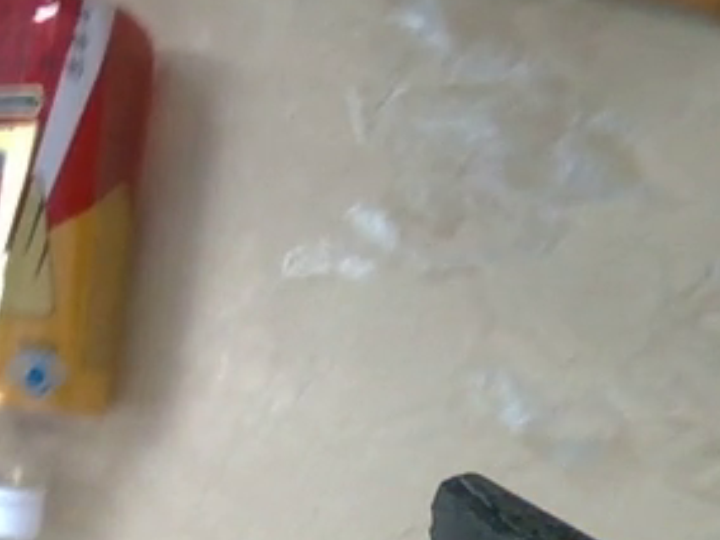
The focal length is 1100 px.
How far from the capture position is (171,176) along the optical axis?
15.78 inches

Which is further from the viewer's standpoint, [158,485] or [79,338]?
[158,485]

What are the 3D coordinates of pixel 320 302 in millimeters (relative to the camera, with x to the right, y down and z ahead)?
(-14, 12, 378)

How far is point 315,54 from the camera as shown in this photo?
397 millimetres

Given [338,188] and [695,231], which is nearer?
[695,231]

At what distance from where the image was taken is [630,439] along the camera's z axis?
1.143ft

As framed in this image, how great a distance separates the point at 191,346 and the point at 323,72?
0.11 meters

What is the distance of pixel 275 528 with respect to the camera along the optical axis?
0.37m

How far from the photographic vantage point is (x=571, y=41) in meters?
0.38

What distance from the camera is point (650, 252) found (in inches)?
14.10

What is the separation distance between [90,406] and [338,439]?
8.3cm

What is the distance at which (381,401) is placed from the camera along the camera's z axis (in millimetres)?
367

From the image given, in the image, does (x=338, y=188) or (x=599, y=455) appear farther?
(x=338, y=188)

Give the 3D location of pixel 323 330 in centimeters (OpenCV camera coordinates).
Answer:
(-1.3, 2.1, 37.6)

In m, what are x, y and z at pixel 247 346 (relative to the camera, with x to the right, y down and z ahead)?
(-0.040, 0.026, 0.381)

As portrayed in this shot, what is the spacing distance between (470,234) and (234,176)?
8.6 cm

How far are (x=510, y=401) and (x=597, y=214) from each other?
2.51 inches

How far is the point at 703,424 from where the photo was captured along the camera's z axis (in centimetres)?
34.5

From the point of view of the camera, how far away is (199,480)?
14.78 inches

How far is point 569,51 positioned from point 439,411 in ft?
0.40
